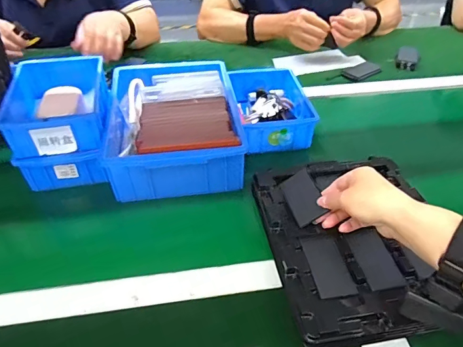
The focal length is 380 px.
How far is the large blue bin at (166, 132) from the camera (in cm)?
64.5
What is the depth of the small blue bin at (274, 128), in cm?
70.5
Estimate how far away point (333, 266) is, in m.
0.44
